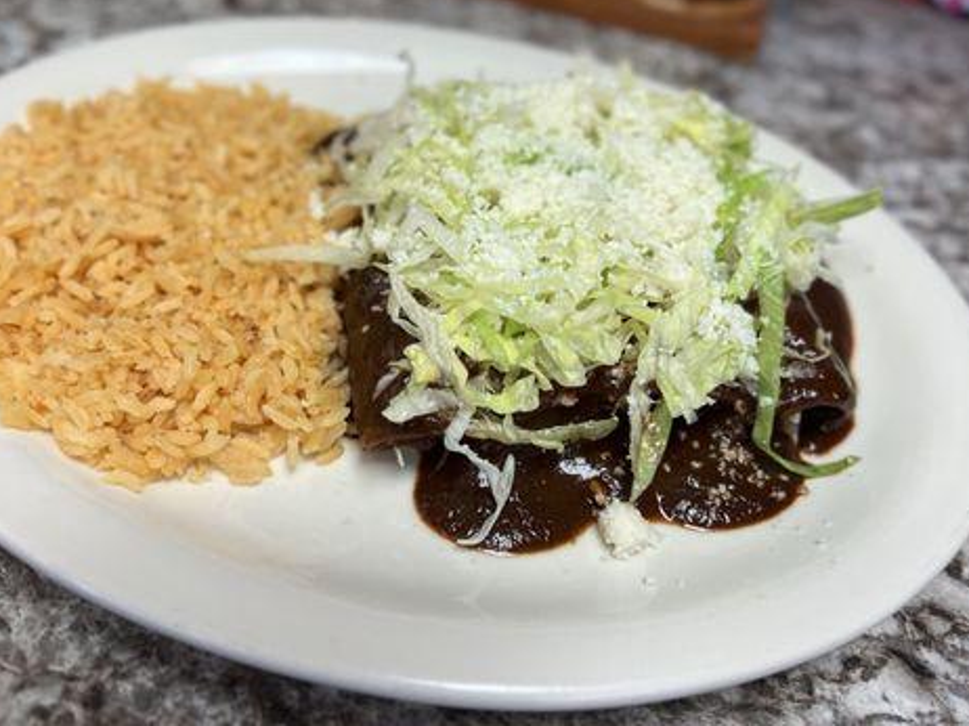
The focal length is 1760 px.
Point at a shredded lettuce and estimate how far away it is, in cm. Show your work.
Location: (577, 252)
Opposite edges: (259, 252), (804, 286)
Span in pixels = sqrt((804 - 259)^2 + (286 - 252)^2) = 546 px
Real span: about 13.4 cm
Distance from the camera = focal length * real span / span in pixels = 1760 * 13.4 / 546 = 43.2 cm
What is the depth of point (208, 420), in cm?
40.8
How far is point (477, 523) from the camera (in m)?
0.408
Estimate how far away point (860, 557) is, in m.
0.396
